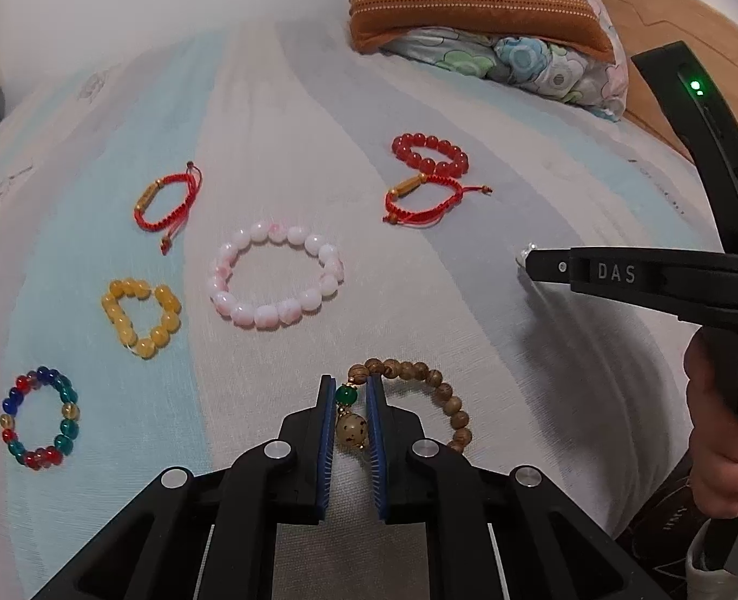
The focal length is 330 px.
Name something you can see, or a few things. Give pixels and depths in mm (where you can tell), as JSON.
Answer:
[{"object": "pink-white bracelet", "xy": [276, 283]}, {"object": "wooden bead bracelet", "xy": [439, 386]}, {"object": "floral pillow", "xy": [487, 18]}, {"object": "striped bed sheet", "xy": [298, 131], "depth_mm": 303}]

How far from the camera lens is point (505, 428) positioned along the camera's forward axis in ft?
0.462

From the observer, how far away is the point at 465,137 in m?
0.339

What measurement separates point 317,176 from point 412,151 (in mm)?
109

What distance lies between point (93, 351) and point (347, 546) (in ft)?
0.533

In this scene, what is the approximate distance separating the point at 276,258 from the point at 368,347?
76 millimetres

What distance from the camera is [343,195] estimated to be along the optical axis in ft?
0.759

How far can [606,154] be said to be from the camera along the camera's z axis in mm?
415

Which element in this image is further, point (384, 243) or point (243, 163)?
point (243, 163)

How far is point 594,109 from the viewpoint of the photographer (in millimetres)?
631

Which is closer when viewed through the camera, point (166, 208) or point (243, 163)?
point (166, 208)

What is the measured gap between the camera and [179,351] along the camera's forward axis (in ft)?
0.477

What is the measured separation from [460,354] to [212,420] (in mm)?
123

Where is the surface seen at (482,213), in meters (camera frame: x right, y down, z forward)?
(0.088, -0.067, 0.240)

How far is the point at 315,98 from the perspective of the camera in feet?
1.302

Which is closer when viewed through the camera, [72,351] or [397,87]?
[72,351]

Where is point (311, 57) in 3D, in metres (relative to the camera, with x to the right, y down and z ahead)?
(-0.119, -0.545, 0.594)

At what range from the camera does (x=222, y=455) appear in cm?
12.0
